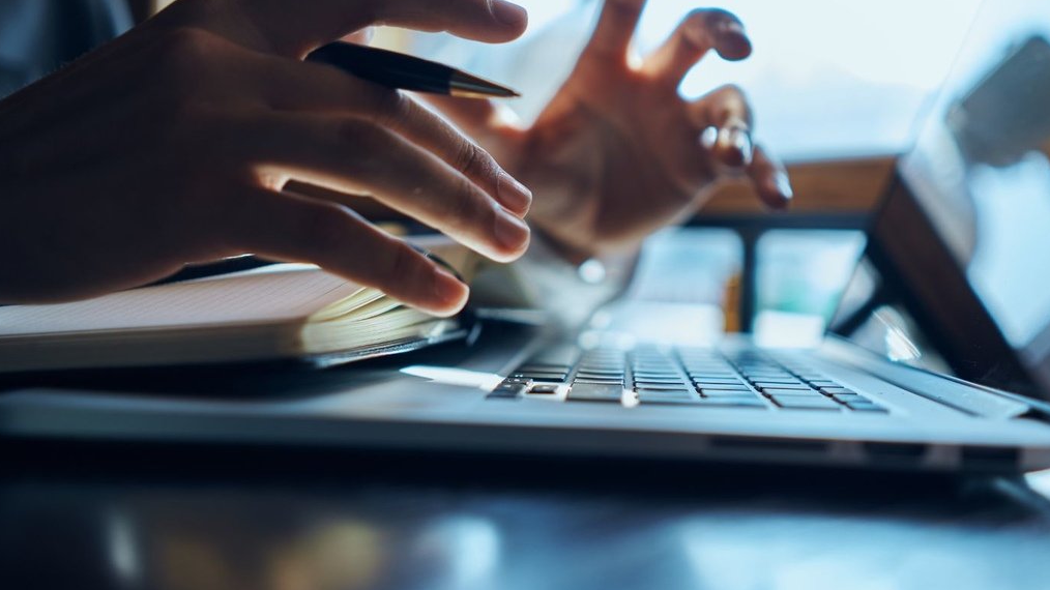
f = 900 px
Q: i need the depth for the laptop keyboard
A) 179 centimetres B) 29 centimetres C) 97 centimetres D) 53 centimetres
A: B
Q: Estimate the distance from the camera to the black pen.
A) 25 centimetres B) 16 centimetres C) 40 centimetres D) 10 centimetres
A: A
Q: What depth does the camera see the spot at [145, 93] at?
A) 25 centimetres B) 14 centimetres C) 43 centimetres D) 8 centimetres
A: A
Q: In three-dimensional space, how far apart are the laptop keyboard at [680, 378] and the spot at [219, 72]?
A) 11 centimetres B) 4 centimetres C) 7 centimetres D) 17 centimetres
A: D
Q: Depth to the spot at [1048, 451], please.
A) 12 centimetres B) 21 centimetres C) 35 centimetres
A: B
Q: What distance separates the spot at [219, 72] from the camera?
A) 40 centimetres B) 25 centimetres C) 65 centimetres
A: B
Q: Where along the depth axis is the spot at [110, 163], counting from the camera?
A) 25 centimetres B) 110 centimetres C) 52 centimetres D) 12 centimetres
A: A
